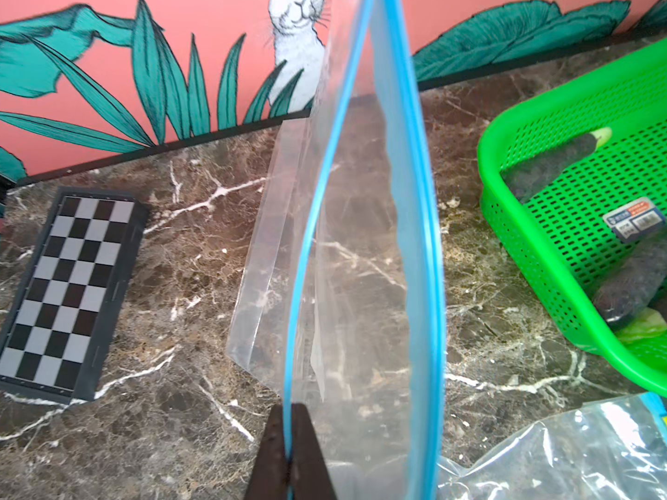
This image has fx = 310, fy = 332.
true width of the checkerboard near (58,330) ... 0.130 metres
